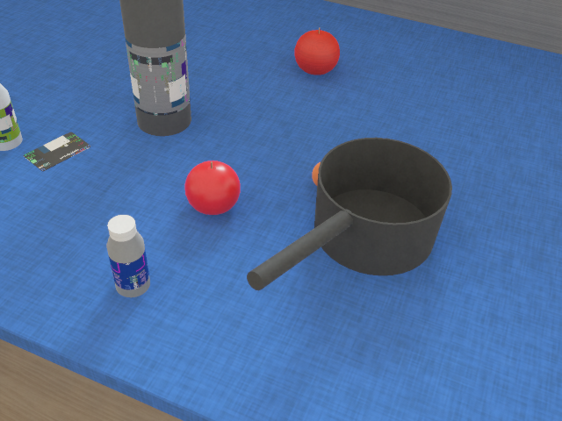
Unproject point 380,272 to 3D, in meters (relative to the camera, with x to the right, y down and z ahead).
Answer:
(0.127, 0.079, 0.783)

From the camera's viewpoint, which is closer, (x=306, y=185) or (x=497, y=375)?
(x=497, y=375)

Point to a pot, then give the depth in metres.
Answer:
(371, 194), 0.896 metres

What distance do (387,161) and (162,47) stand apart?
1.176 ft

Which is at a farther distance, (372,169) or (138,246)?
(372,169)

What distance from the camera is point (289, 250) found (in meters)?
0.657

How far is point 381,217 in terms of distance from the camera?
86.0 cm

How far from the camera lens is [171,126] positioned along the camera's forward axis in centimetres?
97.4

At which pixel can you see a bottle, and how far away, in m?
(127, 257), 0.698 m

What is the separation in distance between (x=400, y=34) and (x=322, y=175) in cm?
57.7

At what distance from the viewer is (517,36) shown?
49.01 inches

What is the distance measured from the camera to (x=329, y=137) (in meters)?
0.998

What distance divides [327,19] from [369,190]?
0.547m

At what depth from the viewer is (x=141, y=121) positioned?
976mm

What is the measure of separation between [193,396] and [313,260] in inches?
9.44

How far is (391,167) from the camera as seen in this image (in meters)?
0.870

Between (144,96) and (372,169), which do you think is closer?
(372,169)

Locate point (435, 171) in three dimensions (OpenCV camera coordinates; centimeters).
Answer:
(20.6, -5.2, 81.7)

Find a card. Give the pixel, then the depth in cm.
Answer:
(56,151), 94.2 cm

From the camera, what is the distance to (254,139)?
0.985 m
